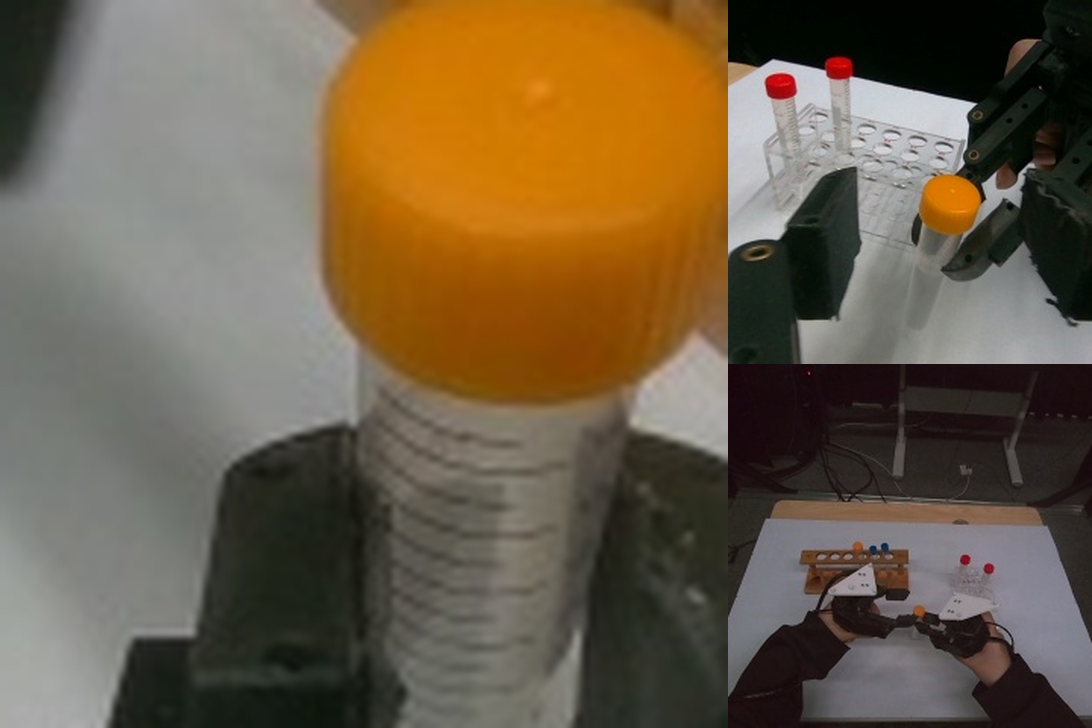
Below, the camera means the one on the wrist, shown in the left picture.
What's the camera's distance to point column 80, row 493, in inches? 10.0 inches
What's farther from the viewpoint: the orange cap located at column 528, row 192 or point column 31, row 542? Point column 31, row 542
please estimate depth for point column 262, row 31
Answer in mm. 342 millimeters
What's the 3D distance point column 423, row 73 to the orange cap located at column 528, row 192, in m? 0.008 meters
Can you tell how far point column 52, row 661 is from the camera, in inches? 9.1 inches
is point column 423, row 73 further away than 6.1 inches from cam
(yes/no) No
